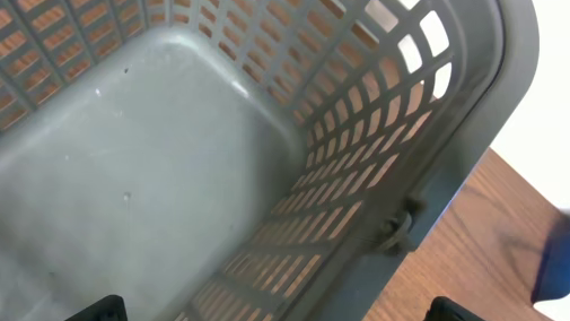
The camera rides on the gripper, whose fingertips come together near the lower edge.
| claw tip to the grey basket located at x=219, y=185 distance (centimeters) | 30 |
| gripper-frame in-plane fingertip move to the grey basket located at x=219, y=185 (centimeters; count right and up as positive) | -6, -10 |
